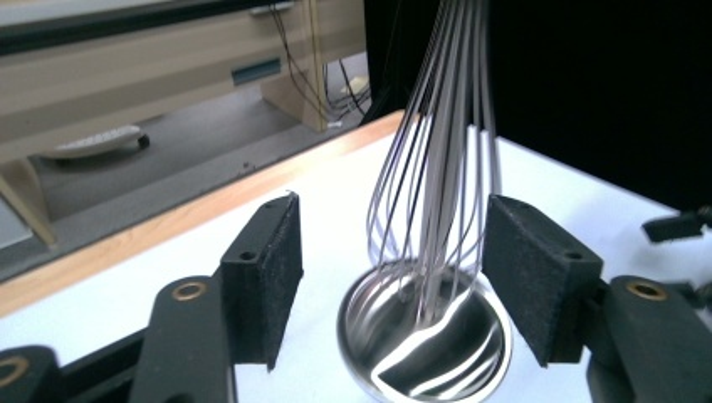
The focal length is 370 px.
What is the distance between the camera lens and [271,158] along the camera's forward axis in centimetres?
165.9

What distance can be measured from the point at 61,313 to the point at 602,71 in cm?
113.7

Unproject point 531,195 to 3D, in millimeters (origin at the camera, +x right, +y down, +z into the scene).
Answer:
(212, -8, 440)

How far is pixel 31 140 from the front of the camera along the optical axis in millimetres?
1125

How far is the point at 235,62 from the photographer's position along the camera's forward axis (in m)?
1.391

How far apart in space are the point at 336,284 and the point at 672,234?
1.042 feet

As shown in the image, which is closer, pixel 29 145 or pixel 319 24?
pixel 29 145

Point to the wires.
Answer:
(432, 183)

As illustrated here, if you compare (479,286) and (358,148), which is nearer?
(479,286)

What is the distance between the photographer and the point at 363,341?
11.97 inches

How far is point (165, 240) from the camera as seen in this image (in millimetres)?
429

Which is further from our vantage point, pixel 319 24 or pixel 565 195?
pixel 319 24

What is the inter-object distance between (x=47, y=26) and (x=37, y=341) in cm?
78.4

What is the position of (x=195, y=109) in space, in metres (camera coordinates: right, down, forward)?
(-0.917, -0.524, 2.072)

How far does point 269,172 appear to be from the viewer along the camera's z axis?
0.529 metres

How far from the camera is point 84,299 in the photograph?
348 mm

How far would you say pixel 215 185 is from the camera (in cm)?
152.0

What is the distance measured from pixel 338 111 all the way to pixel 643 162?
1.292 metres
